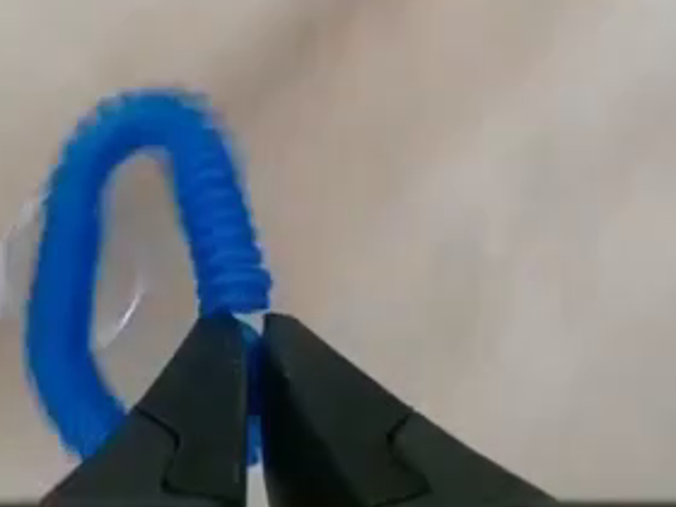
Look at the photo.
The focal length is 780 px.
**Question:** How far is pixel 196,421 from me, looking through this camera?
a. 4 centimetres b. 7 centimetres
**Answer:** b. 7 centimetres

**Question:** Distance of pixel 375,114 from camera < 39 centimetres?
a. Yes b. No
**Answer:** a. Yes

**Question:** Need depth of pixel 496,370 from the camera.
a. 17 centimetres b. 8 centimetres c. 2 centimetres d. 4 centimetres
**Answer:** a. 17 centimetres

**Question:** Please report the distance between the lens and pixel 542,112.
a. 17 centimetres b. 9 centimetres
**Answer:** a. 17 centimetres

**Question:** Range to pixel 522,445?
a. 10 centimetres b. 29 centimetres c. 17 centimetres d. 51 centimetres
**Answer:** c. 17 centimetres

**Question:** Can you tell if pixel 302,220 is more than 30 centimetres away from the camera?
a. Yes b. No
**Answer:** b. No

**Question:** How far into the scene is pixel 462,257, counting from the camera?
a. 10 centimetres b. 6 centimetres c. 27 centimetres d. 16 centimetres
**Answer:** d. 16 centimetres

